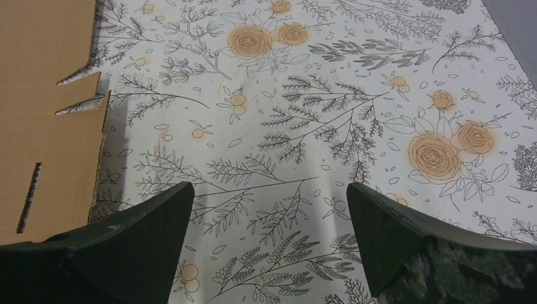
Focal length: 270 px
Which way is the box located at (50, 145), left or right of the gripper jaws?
left
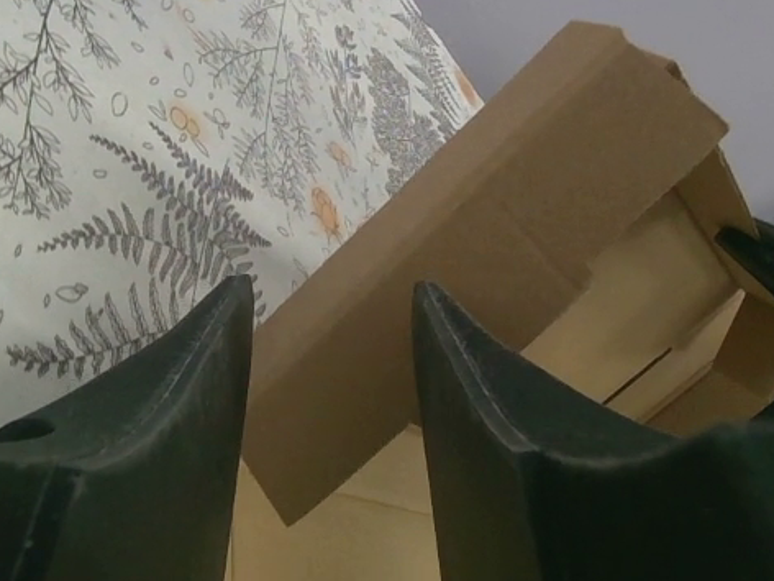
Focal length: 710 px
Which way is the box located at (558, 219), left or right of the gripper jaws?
right
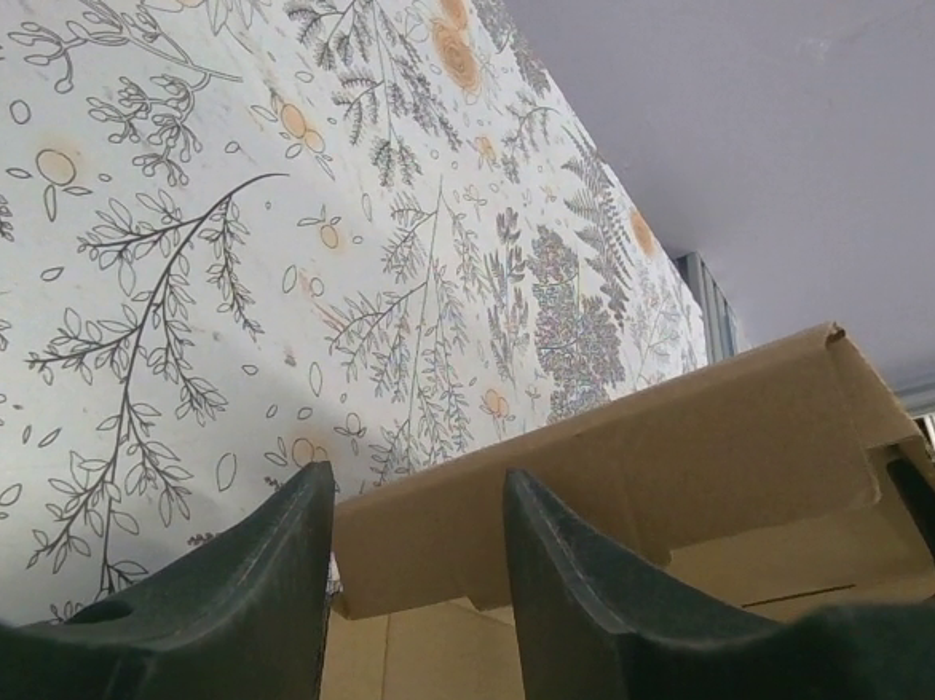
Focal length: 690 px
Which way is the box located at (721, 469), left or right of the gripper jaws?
right
